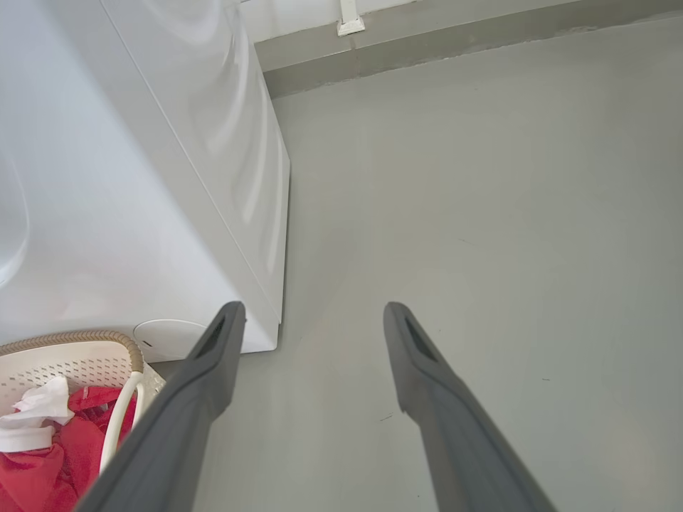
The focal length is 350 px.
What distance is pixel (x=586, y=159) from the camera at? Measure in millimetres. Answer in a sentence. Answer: In camera coordinates, pixel (x=586, y=159) has a depth of 654 mm.
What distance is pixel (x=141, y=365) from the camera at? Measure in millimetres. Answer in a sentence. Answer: In camera coordinates, pixel (x=141, y=365) has a depth of 341 mm.
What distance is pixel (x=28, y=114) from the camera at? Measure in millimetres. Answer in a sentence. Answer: In camera coordinates, pixel (x=28, y=114) has a depth of 195 mm.
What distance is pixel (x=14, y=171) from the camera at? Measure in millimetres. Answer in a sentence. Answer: In camera coordinates, pixel (x=14, y=171) has a depth of 222 mm.
